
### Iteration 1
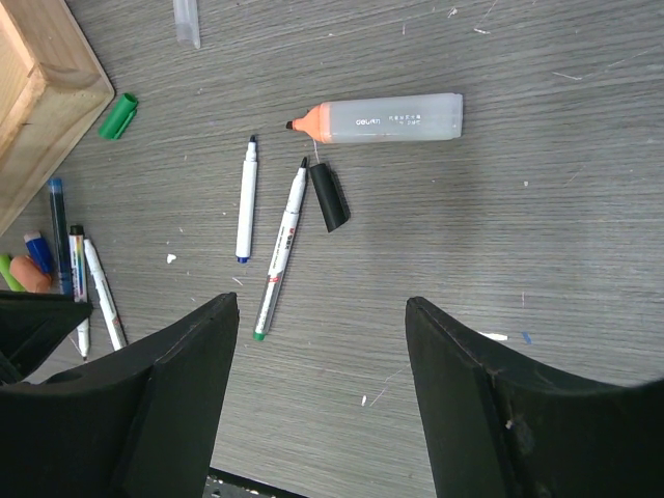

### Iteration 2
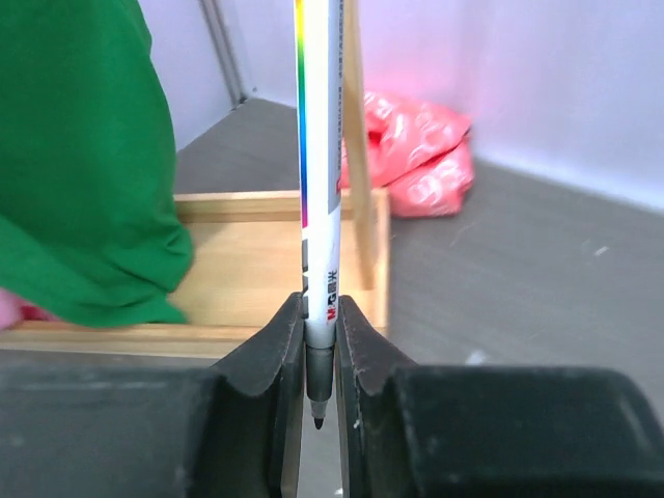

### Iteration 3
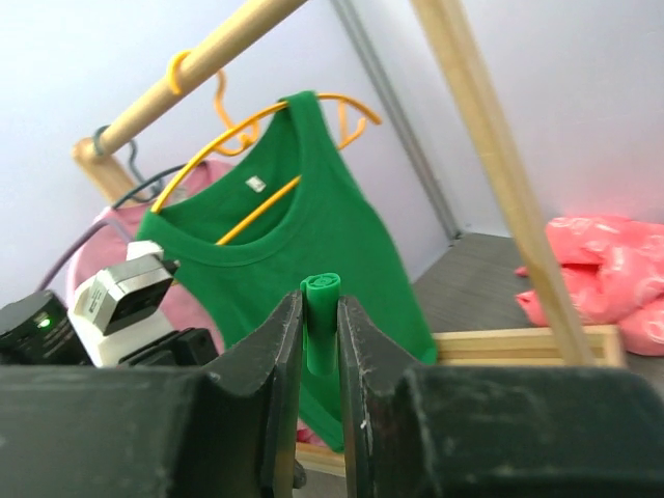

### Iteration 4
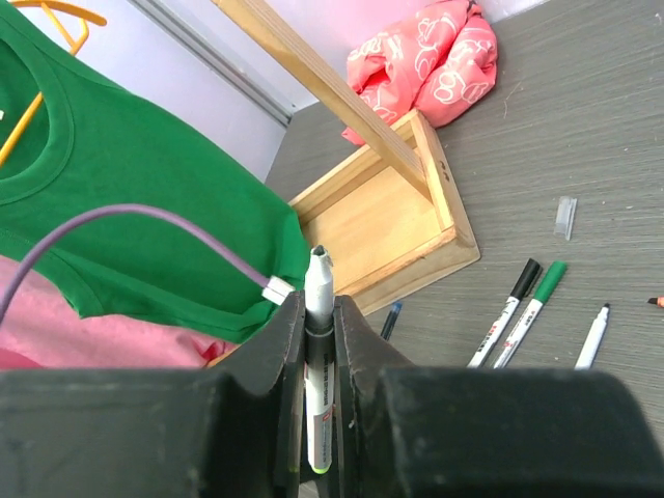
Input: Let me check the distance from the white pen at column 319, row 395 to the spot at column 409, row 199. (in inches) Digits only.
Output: 17.4
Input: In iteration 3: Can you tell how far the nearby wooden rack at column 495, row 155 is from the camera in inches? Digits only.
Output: 12.3
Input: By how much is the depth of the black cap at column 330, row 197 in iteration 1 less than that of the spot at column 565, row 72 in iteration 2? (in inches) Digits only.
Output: 10.7
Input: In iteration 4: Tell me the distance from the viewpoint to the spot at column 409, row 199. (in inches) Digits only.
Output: 21.7
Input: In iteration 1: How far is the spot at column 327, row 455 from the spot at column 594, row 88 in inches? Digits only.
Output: 11.2
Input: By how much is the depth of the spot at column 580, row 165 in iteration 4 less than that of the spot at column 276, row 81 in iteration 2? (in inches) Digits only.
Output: 17.0
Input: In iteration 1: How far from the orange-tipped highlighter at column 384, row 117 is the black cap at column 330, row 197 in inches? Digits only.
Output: 2.2
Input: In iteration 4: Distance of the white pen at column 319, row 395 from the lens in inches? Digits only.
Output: 5.7
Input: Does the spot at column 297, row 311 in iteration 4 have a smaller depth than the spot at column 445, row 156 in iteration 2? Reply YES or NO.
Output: YES.
